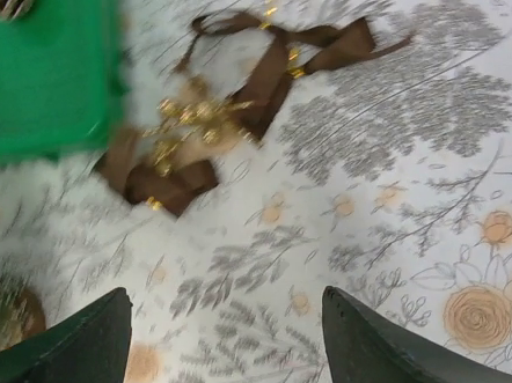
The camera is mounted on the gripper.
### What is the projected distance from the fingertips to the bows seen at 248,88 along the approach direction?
Approximately 18.2 cm.

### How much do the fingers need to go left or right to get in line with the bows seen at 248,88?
1.5 cm right.

